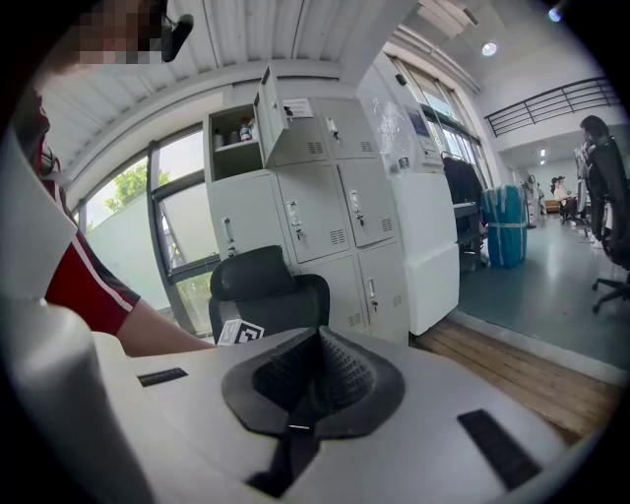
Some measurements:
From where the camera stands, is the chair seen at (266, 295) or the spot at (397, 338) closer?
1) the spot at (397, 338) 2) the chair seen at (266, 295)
2

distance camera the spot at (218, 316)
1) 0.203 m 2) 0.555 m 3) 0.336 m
2

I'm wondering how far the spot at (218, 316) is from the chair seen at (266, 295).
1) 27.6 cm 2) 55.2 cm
1

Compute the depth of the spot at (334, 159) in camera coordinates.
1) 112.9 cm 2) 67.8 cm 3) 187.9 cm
2

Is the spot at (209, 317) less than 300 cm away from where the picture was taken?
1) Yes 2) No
1

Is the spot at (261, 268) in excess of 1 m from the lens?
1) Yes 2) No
2

